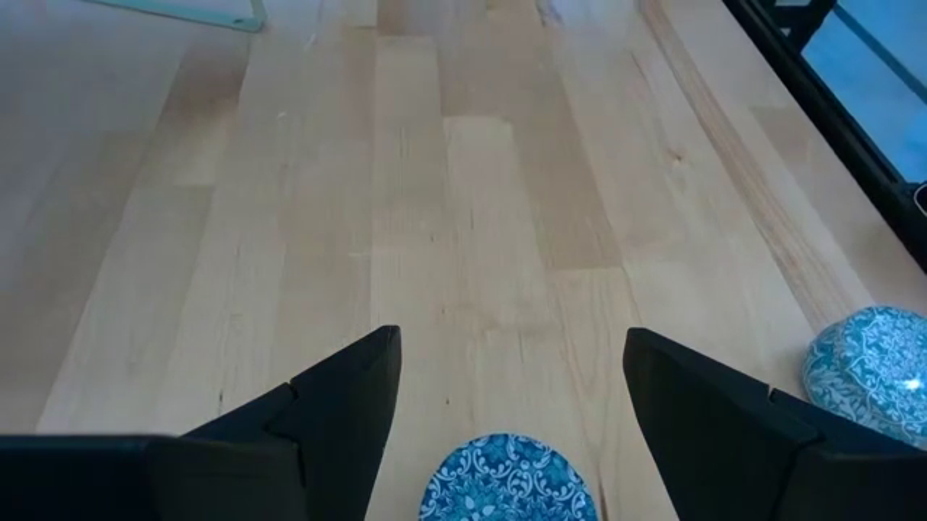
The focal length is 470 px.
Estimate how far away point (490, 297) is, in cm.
25.5
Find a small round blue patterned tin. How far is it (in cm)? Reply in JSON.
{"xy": [503, 479], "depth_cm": 16.8}
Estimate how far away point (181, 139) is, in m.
0.303
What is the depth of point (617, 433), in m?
0.219
